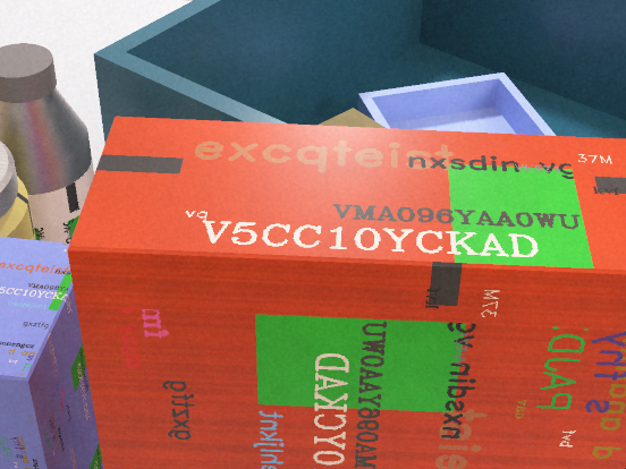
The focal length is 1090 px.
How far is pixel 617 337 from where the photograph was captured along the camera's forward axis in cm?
27.8

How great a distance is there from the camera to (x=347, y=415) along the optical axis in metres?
0.302

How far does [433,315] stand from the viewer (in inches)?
10.88

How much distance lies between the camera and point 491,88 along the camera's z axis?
0.700 metres

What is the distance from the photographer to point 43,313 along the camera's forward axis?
374 mm

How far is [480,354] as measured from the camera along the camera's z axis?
0.284 meters

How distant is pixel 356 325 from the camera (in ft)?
0.919

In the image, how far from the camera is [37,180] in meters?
0.502
